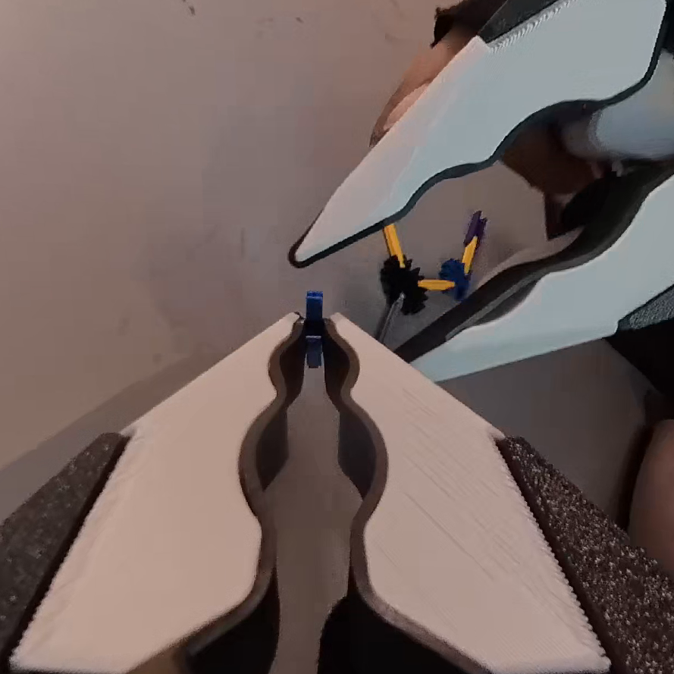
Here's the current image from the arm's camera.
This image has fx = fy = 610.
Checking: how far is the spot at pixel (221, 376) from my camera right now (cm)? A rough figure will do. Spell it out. Eleven centimetres.
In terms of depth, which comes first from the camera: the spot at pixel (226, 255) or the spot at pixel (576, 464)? The spot at pixel (226, 255).
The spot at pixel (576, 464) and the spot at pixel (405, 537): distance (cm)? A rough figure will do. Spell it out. Twenty-four centimetres.
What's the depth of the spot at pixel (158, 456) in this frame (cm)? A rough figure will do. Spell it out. Nine centimetres.
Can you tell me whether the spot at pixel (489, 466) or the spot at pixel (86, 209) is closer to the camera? The spot at pixel (489, 466).
